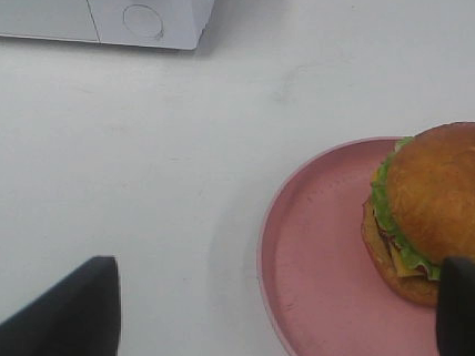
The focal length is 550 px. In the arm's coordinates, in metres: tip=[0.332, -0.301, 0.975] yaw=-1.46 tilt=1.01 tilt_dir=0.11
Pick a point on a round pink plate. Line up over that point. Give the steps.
Round pink plate: at (314, 273)
Spot straight below the gripper: below the picture
Offset right in the picture: about 0.031 m
Offset up in the picture: about 0.117 m
Picture right, in the arm's axes = (cos(yaw), sin(yaw)) = (cos(-1.46), sin(-1.46)) = (0.111, -0.994)
Picture up, in the arm's axes = (-sin(yaw), cos(yaw)) = (0.994, 0.111)
Move = offset right * picture right + offset up * picture up = 0.031 * (0.111, -0.994) + 0.117 * (0.994, 0.111) = (0.120, -0.018) m
New position = tip + move = (0.332, -0.301) + (0.120, -0.018) = (0.452, -0.319) m
Length of the move = sqrt(0.120^2 + (-0.018)^2) = 0.121 m
Lined up before the move (within 0.02 m)? 0.121 >= 0.02, so no
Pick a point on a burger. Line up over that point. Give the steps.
Burger: at (470, 199)
Spot straight below the gripper: below the picture
Offset right in the picture: about 0.110 m
Offset up in the picture: about 0.115 m
Picture right, in the arm's axes = (cos(yaw), sin(yaw)) = (cos(-1.46), sin(-1.46)) = (0.111, -0.994)
Picture up, in the arm's axes = (-sin(yaw), cos(yaw)) = (0.994, 0.111)
Move = offset right * picture right + offset up * picture up = 0.110 * (0.111, -0.994) + 0.115 * (0.994, 0.111) = (0.127, -0.097) m
New position = tip + move = (0.332, -0.301) + (0.127, -0.097) = (0.459, -0.398) m
Length of the move = sqrt(0.127^2 + (-0.097)^2) = 0.160 m
Lined up before the move (within 0.02 m)? 0.160 >= 0.02, so no
